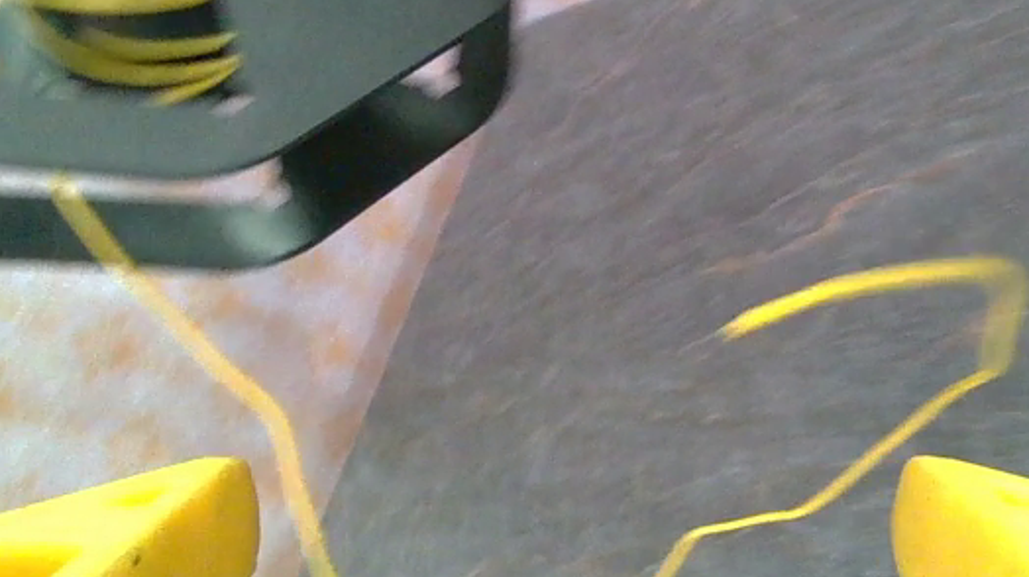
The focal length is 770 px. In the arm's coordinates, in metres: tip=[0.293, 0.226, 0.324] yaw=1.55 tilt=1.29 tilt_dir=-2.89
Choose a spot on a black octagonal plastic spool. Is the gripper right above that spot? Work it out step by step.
Black octagonal plastic spool: at (332, 20)
Going straight down, the gripper lands: below the picture
Error right in the picture ≈ -0.078 m
Error up in the picture ≈ 0.153 m
Picture right, in the arm's axes = (cos(yaw), sin(yaw)) = (cos(1.55), sin(1.55)) = (0.021, 1.000)
Picture up, in the arm's axes = (-sin(yaw), cos(yaw)) = (-1.000, 0.021)
Move = error right × picture right + error up × picture up = -0.078 × (0.021, 1.000) + 0.153 × (-1.000, 0.021) = (-0.155, -0.075) m
Target = tip + move = (0.293, 0.226) + (-0.155, -0.075) = (0.138, 0.151) m
Distance to move = √((-0.155)² + (-0.075)²) = 0.172 m
Lined up (within 0.02 m)? 0.172 ≥ 0.02, so no
